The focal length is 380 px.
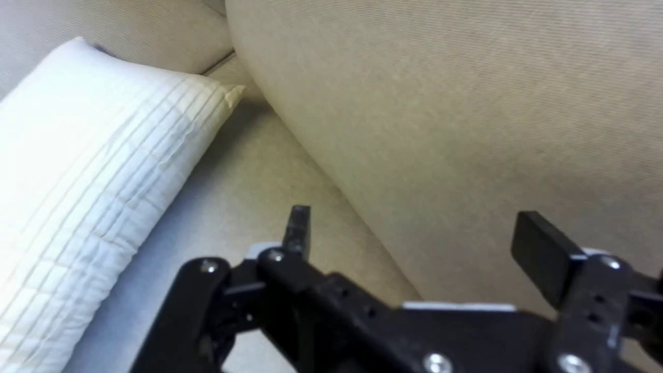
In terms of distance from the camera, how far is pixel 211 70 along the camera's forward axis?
2.127 ft

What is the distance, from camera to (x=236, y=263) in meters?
0.499

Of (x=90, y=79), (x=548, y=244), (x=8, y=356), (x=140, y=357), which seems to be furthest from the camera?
(x=90, y=79)

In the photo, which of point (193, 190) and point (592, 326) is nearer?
point (592, 326)

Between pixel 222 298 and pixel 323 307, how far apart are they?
0.108ft

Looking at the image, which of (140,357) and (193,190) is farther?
(193,190)

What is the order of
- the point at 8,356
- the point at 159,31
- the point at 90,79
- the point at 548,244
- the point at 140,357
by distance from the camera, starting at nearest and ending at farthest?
the point at 140,357
the point at 548,244
the point at 8,356
the point at 90,79
the point at 159,31

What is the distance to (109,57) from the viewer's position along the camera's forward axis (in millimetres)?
503

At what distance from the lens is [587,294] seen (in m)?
0.094

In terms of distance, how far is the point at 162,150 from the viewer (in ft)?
1.449

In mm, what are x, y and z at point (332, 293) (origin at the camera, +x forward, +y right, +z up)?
(92, 0, -26)

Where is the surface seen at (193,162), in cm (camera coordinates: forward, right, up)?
(48.3, -17.9, 3.1)

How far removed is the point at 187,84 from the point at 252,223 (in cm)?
19.4

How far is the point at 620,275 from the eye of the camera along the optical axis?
109 mm

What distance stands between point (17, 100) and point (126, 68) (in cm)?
12.7

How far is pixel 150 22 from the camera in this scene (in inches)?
25.27

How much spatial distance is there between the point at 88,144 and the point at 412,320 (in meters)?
0.428

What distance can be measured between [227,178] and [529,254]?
45.1cm

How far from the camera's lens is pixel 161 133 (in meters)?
0.437

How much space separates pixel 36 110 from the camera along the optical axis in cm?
42.8

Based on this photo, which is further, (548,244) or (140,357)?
(548,244)

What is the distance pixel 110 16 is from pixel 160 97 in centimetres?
30.7

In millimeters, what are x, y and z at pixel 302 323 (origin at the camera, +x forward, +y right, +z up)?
(97, -8, -35)
